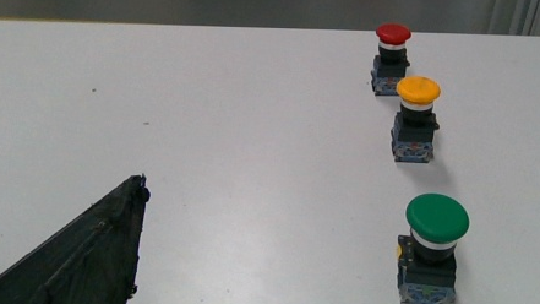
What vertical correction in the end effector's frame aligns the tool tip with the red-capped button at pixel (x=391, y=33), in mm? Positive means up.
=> -146
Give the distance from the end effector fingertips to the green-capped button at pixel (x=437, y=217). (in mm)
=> 213
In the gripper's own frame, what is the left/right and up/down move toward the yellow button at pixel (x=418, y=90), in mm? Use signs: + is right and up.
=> (92, -146)
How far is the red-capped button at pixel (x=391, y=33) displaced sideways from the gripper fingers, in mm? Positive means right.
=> 87
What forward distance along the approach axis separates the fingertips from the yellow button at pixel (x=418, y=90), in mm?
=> 286
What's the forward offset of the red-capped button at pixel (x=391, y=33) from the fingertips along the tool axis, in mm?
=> 404
